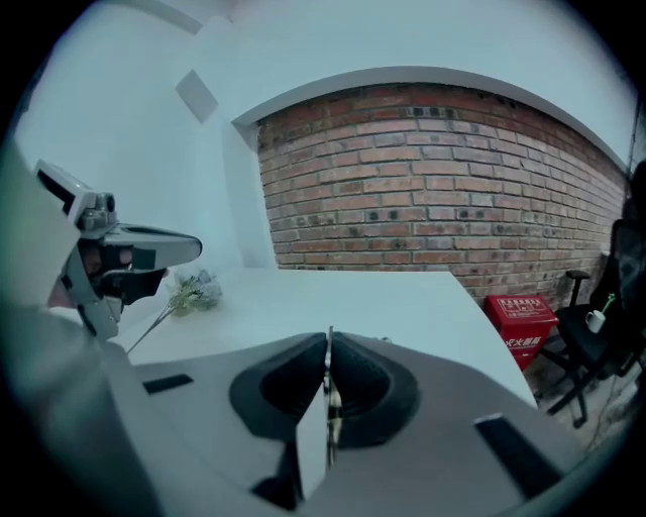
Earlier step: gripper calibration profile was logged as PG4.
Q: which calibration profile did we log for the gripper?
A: The gripper calibration profile was logged as PG4.
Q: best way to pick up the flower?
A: Grip the stem gently, avoid the petals
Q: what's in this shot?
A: A wrist-camera view of a gripper over a white table with a flower sprig on it, another gripper-like device on the left, a brick wall behind, and a red box and black chair on the right.
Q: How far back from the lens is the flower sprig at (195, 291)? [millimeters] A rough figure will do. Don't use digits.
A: two hundred ninety-six millimetres
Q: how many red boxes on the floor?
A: Just one
